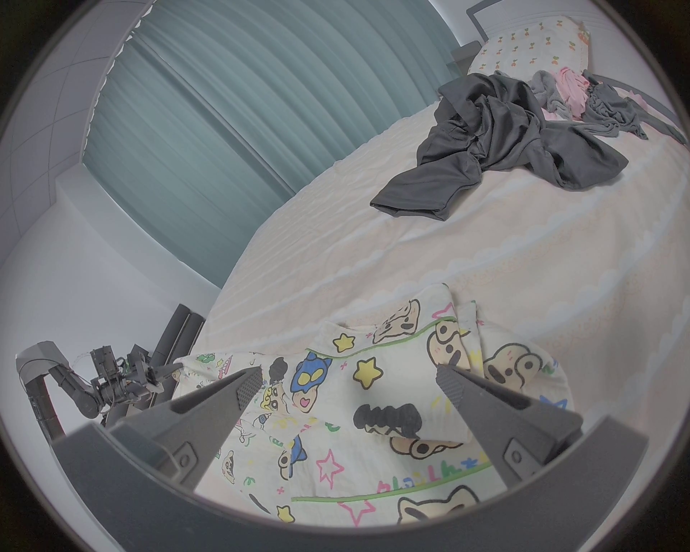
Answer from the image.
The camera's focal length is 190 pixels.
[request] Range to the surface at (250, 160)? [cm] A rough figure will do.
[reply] 118 cm
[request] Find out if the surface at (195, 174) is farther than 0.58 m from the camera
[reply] yes
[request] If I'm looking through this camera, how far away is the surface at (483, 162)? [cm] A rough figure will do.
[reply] 20 cm
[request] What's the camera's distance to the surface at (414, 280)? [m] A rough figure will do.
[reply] 0.18 m
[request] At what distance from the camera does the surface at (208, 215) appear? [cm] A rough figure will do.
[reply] 148 cm
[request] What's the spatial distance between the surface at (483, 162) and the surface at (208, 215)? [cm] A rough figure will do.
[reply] 201 cm
